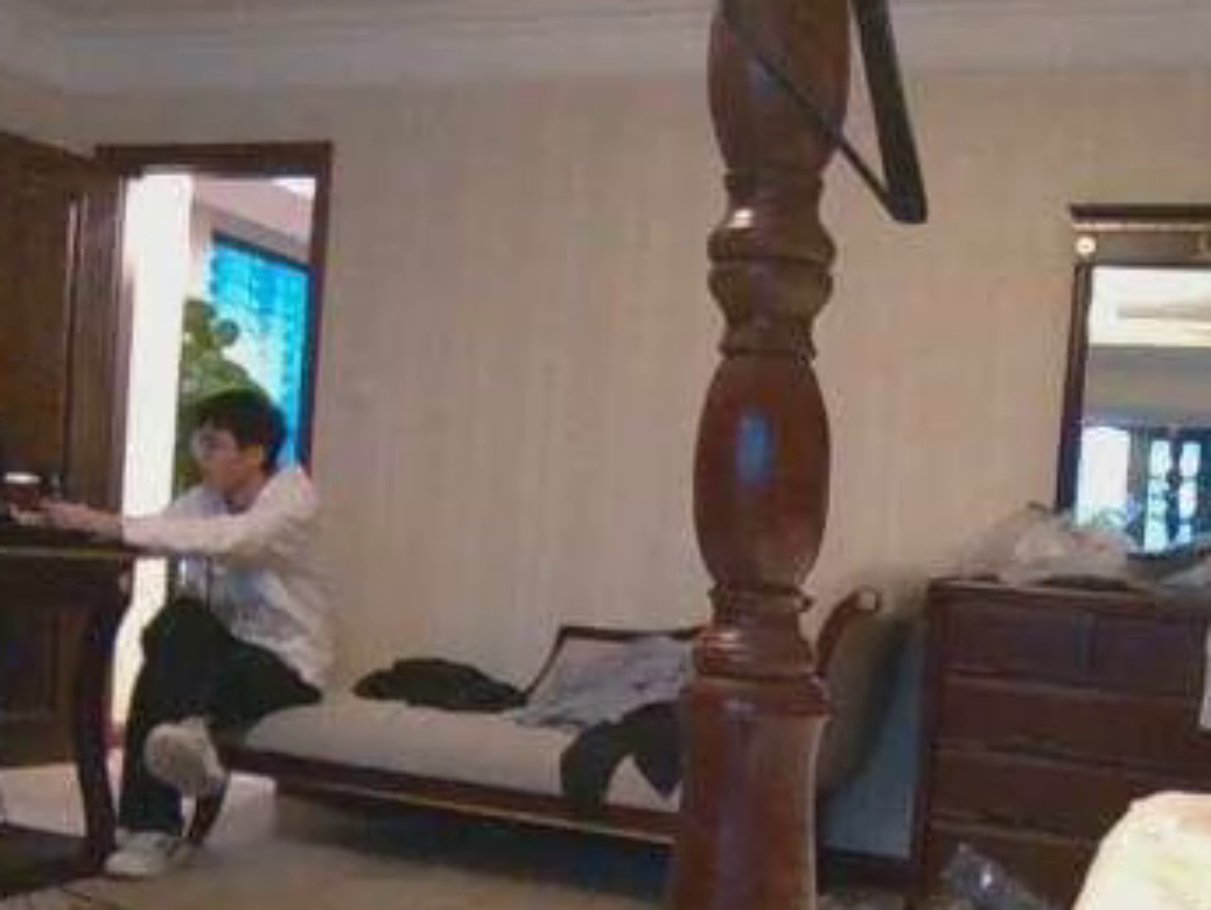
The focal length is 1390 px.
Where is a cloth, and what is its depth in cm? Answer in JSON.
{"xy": [257, 575], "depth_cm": 358.3}
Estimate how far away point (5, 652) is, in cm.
341.9
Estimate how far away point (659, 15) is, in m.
4.079
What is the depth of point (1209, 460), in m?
3.641
